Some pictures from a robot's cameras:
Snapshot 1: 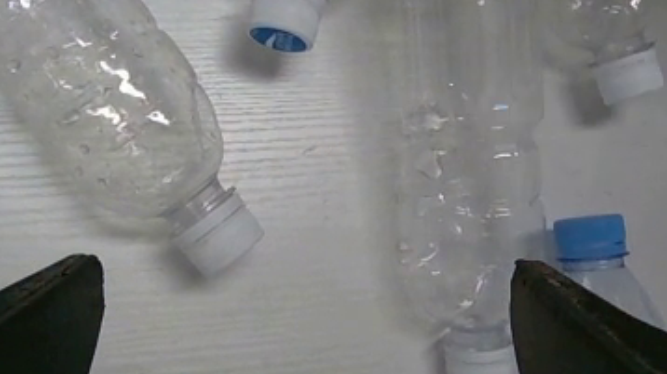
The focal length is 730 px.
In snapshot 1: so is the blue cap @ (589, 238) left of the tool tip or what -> Nope
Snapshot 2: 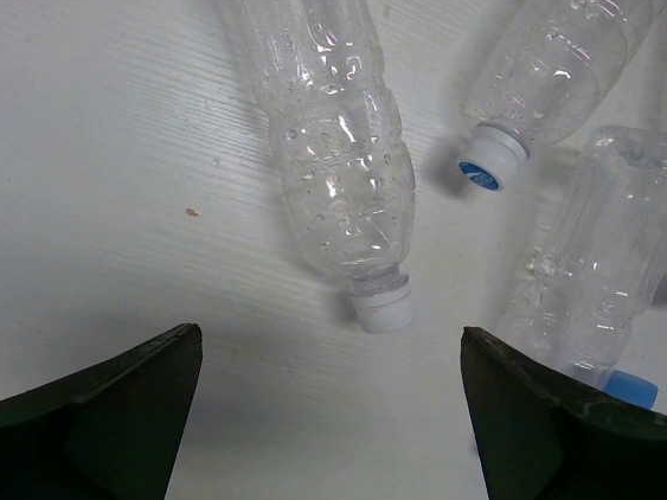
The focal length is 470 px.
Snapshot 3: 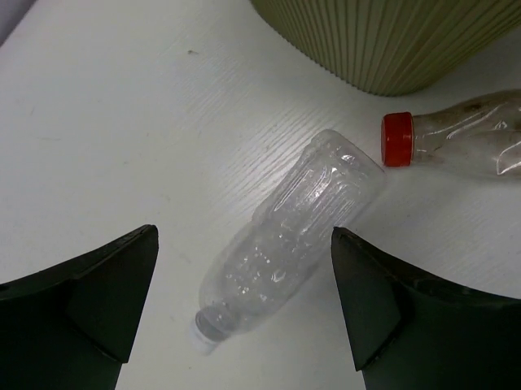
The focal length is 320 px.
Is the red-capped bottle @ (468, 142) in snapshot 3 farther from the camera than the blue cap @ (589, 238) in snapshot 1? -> Nope
